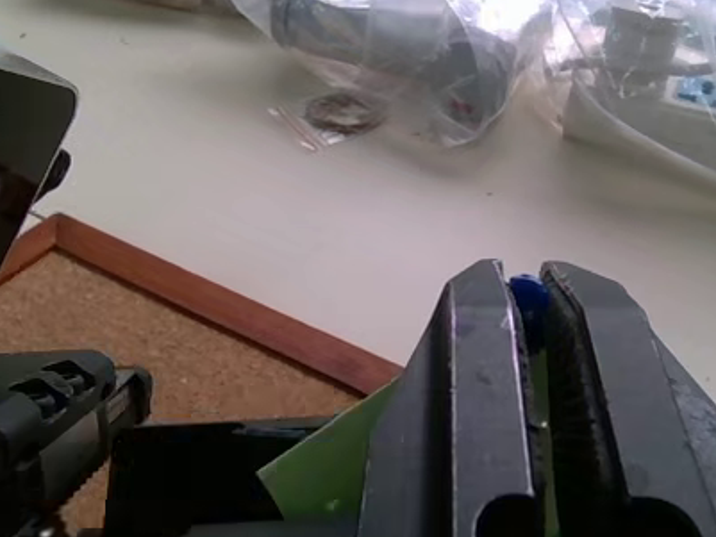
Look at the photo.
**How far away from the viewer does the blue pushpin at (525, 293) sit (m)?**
0.087 meters

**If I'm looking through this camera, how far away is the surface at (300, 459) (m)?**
0.108 meters

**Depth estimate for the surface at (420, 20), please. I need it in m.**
0.365 meters

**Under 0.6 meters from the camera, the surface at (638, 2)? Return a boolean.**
true

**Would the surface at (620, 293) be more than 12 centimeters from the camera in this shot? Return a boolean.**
false

